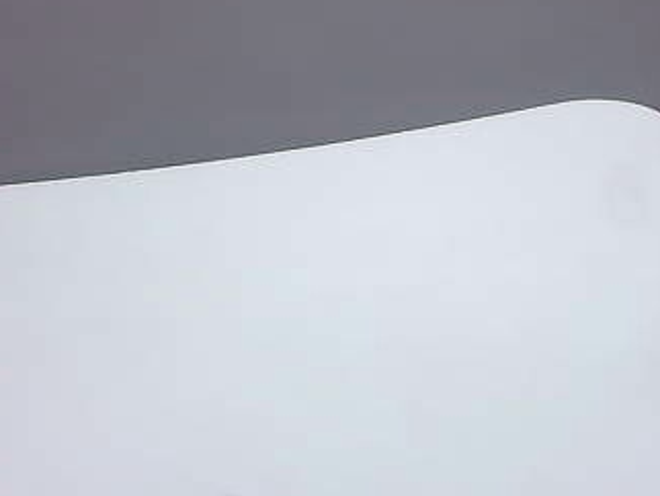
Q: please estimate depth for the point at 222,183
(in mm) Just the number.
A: 481
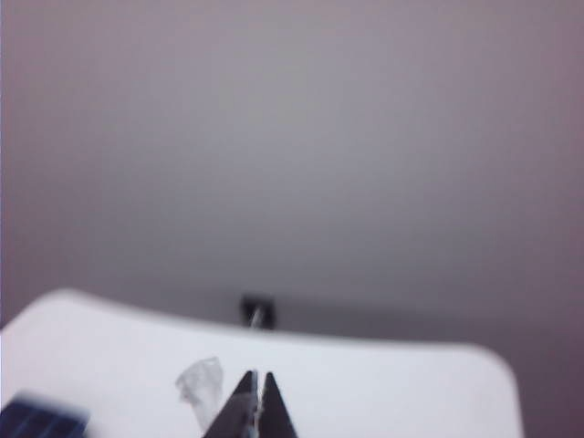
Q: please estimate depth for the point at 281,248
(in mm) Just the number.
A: 974
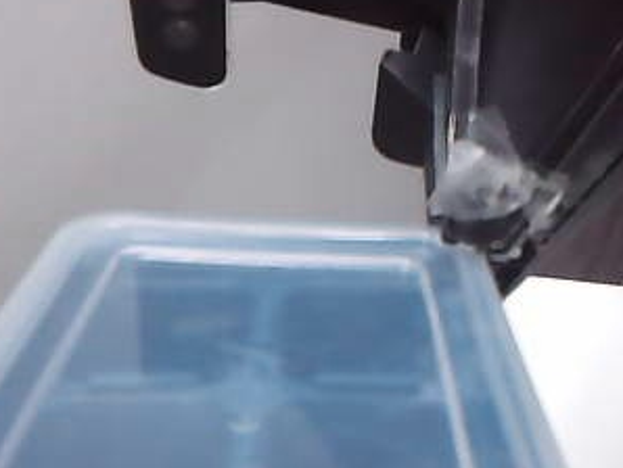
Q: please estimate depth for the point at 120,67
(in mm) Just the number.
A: 961
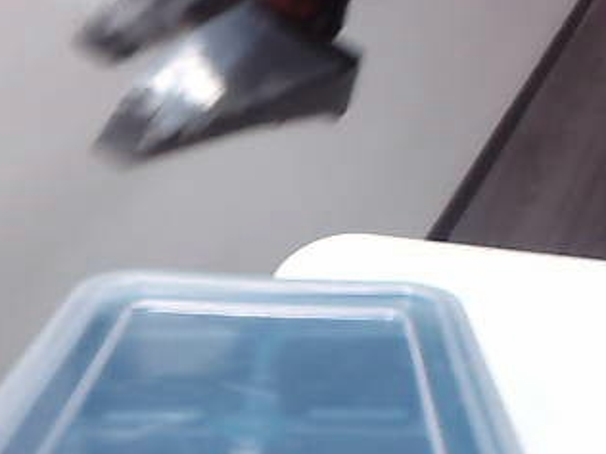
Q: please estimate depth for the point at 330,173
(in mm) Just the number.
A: 1353
